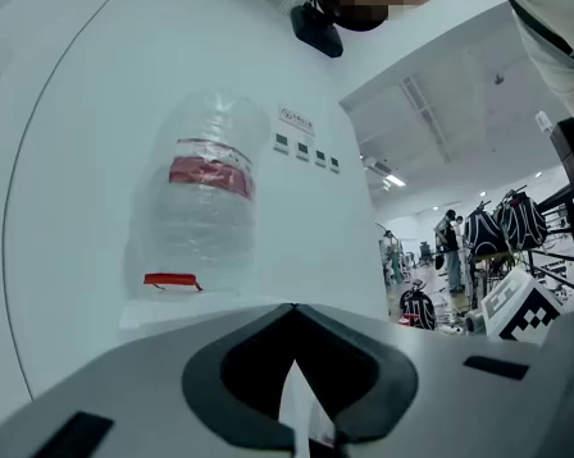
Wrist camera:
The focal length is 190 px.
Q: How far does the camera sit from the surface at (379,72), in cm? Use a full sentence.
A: The surface at (379,72) lies at roughly 122.3 centimetres from the camera.
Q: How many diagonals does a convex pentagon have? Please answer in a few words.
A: Five diagonals
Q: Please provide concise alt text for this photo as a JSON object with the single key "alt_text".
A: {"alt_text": "Low view past a dark two-fingered gripper towards a white wall, with a cluttered room in the background."}
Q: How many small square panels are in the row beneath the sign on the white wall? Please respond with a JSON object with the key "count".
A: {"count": 4}
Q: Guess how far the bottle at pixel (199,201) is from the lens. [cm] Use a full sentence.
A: The z-distance from the camera to the bottle at pixel (199,201) is 34.2 centimetres.
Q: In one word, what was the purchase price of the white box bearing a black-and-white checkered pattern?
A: Unknown
